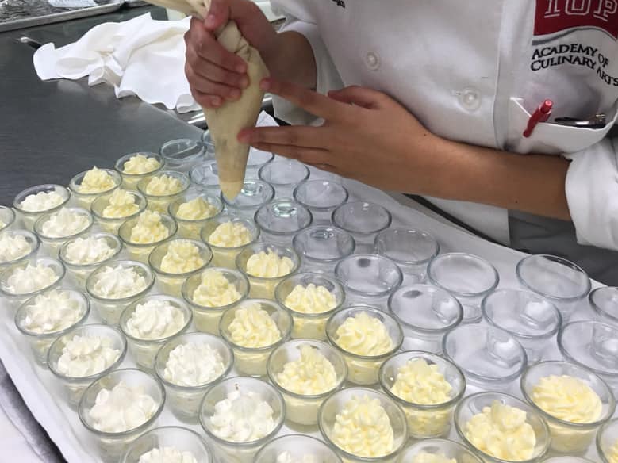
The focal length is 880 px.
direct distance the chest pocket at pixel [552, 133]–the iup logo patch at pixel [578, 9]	10.4 cm
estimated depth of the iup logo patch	70.0 cm
